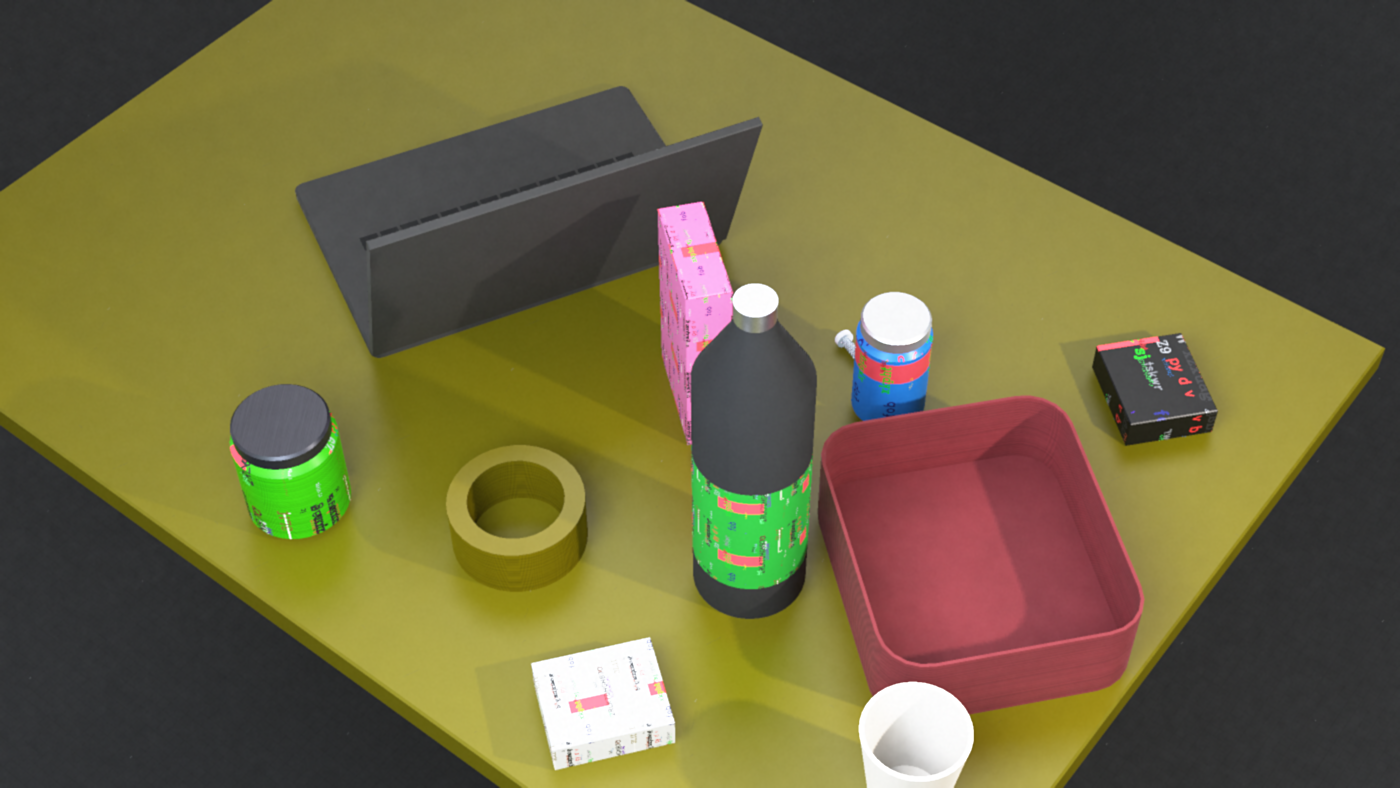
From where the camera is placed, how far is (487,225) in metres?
1.60

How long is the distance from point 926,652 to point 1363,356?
492mm

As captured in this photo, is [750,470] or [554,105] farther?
[554,105]

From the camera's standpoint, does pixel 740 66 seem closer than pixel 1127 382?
No

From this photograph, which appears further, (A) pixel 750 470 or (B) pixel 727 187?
(B) pixel 727 187

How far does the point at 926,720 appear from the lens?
1452 mm

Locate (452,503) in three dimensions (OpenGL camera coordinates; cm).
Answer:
(-19.1, -8.5, -159.1)

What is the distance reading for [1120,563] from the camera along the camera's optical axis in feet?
5.04

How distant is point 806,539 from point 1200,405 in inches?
14.32

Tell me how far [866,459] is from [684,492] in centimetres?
14.8

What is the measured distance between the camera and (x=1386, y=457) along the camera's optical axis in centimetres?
244.5

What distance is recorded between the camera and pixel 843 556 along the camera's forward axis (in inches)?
61.18

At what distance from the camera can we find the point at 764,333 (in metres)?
1.37

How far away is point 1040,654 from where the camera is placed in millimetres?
1478

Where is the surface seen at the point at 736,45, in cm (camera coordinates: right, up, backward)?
(3.6, 34.0, -201.2)

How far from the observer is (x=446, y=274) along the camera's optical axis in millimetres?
1654

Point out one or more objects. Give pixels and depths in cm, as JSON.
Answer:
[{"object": "bolt", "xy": [846, 341], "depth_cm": 174.7}]

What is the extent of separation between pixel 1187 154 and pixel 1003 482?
126.3 centimetres
